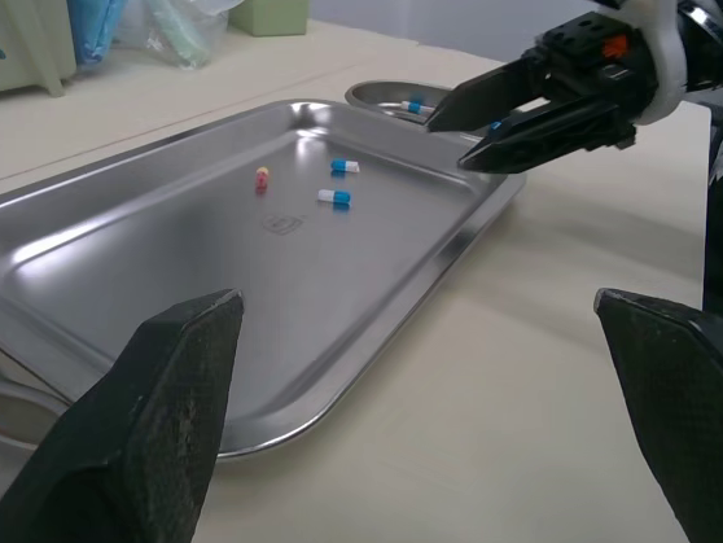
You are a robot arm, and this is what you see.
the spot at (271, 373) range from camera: 206 mm
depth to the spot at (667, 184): 400 mm
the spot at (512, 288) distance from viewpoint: 268 mm
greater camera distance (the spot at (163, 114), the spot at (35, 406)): the spot at (163, 114)
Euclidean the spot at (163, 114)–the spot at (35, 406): 328 mm
